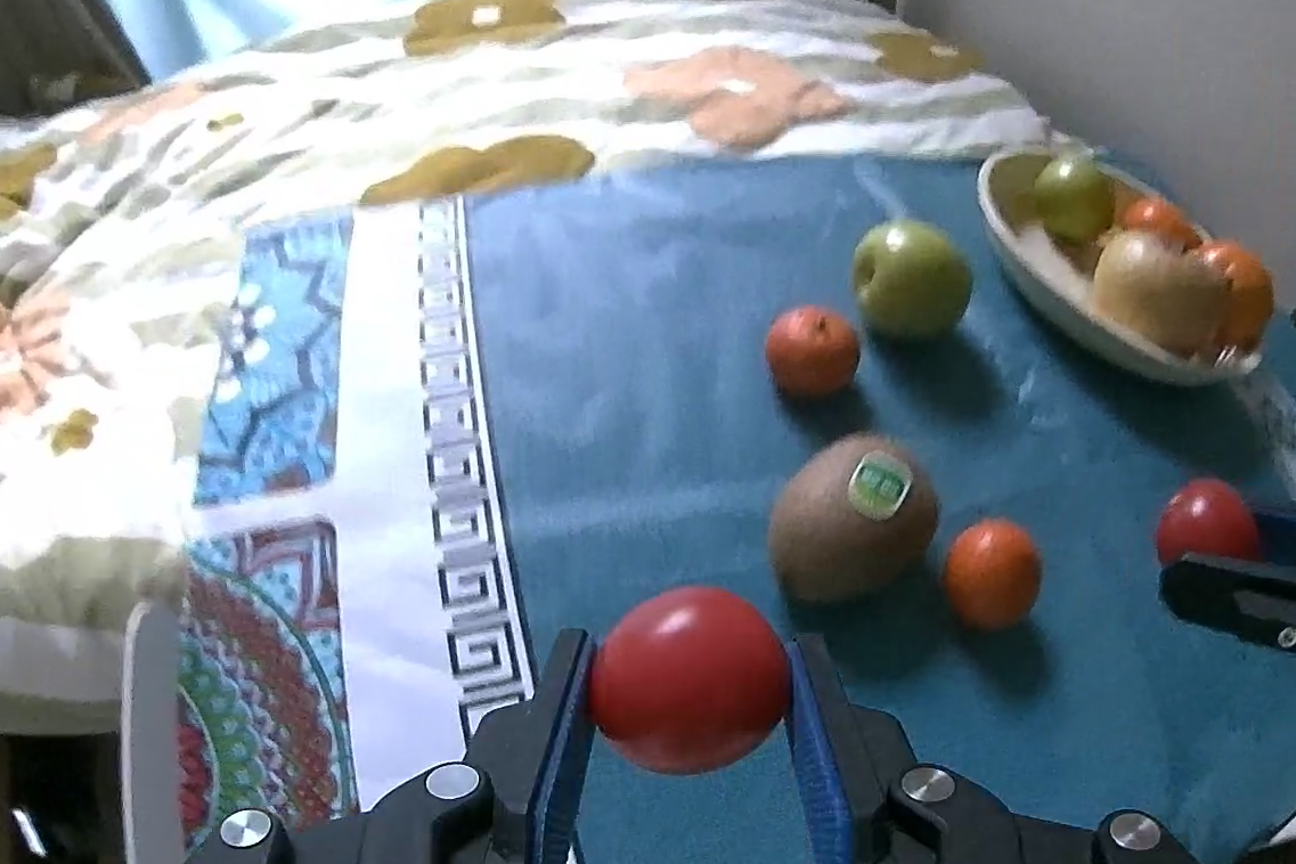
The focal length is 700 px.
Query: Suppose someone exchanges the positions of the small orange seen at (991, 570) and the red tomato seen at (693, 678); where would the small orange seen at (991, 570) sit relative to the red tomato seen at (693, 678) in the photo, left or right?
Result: Left
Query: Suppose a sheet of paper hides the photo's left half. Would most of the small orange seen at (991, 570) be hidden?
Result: No
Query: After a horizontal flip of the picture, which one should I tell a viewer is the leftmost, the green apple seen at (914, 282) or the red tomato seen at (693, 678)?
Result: The green apple
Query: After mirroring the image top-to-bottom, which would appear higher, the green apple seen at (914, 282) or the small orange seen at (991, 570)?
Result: The small orange
